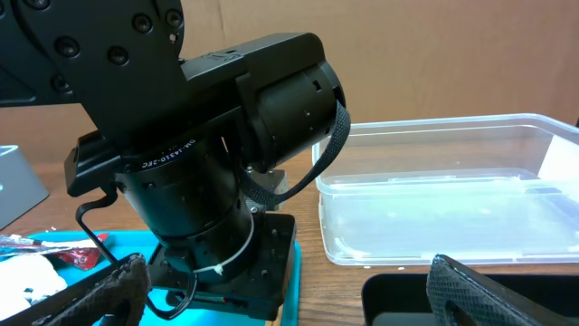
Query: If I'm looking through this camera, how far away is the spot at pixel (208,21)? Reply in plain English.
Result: The z-distance from the camera to the spot at pixel (208,21) is 53 cm.
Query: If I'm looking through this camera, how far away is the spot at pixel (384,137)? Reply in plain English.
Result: The z-distance from the camera to the spot at pixel (384,137) is 43 cm.
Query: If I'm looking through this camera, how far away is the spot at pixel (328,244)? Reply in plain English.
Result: The z-distance from the camera to the spot at pixel (328,244) is 36 cm.
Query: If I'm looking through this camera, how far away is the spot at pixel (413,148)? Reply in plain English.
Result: The z-distance from the camera to the spot at pixel (413,148) is 44 cm.
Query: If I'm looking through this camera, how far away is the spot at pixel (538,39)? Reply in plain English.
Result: The z-distance from the camera to the spot at pixel (538,39) is 51 cm.
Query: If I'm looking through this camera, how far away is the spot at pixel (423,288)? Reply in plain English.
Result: The z-distance from the camera to the spot at pixel (423,288) is 26 cm.
